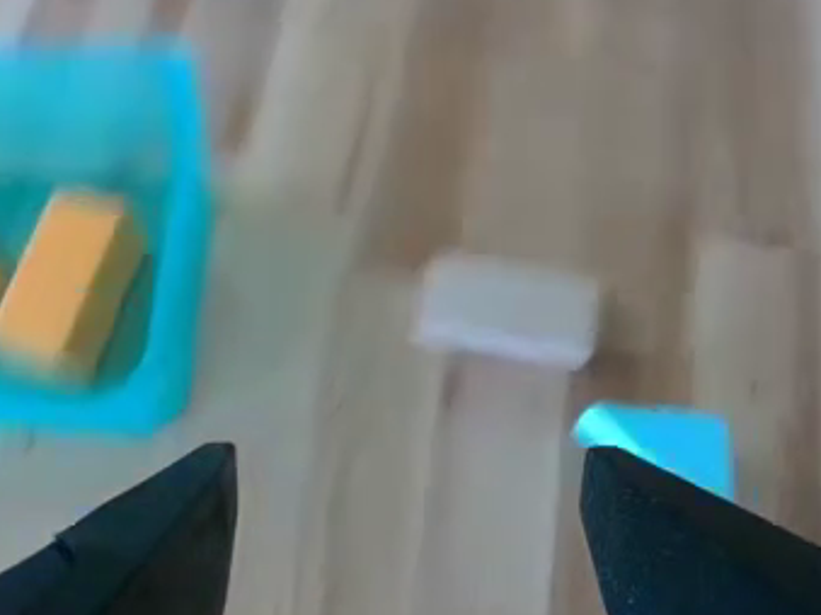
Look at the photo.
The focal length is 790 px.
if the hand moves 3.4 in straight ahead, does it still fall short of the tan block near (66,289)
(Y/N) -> Y
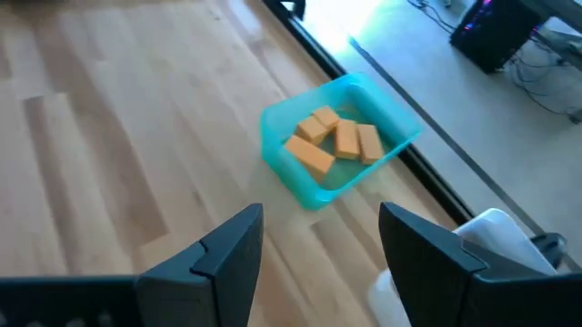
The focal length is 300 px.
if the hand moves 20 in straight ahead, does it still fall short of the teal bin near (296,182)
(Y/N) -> N
